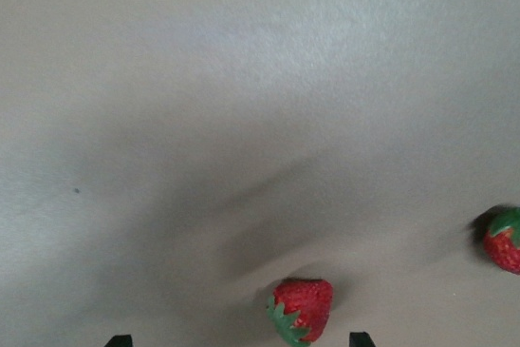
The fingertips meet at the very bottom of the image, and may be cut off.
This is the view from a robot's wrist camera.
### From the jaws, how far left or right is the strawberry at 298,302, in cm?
To be in line with the strawberry at 298,302, the fingertips should slide 2.6 cm to the right.

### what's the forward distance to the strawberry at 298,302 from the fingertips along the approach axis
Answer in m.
Counting only the direction the gripper points, the strawberry at 298,302 is ahead of the jaw tips by 0.014 m.

